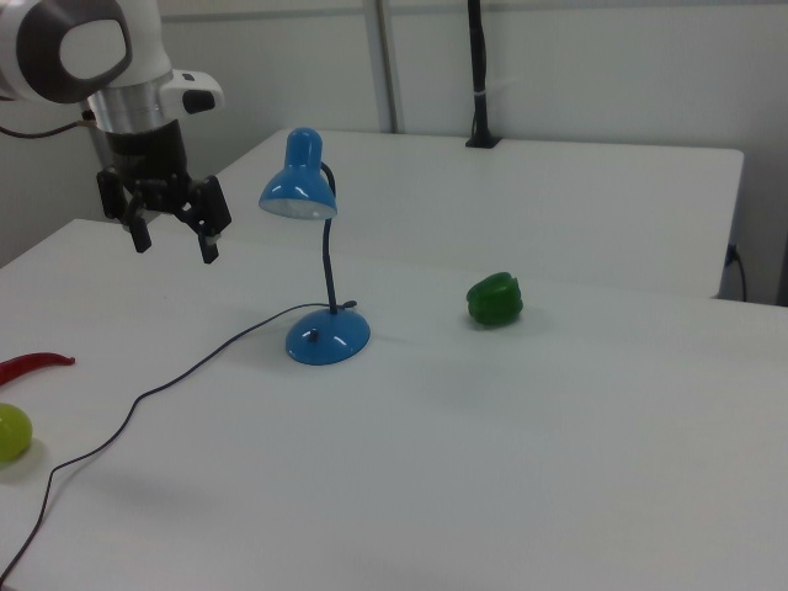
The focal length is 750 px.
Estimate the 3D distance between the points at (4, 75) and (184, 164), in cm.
20.7
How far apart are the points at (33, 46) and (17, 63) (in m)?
0.020
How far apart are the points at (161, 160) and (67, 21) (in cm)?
18.1
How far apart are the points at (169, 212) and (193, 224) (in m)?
0.032
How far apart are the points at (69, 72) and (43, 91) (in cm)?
2.8
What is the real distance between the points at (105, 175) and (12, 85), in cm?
20.0
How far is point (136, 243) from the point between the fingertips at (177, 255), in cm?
5.1
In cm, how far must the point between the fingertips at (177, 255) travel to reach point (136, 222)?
6.0
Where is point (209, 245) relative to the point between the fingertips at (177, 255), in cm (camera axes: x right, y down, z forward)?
4.7, -0.9, -3.7
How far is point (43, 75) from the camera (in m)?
0.627
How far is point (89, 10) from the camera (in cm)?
64.3
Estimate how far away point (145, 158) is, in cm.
77.0
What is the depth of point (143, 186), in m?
0.821
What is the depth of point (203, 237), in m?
0.831
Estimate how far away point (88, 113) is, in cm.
75.7
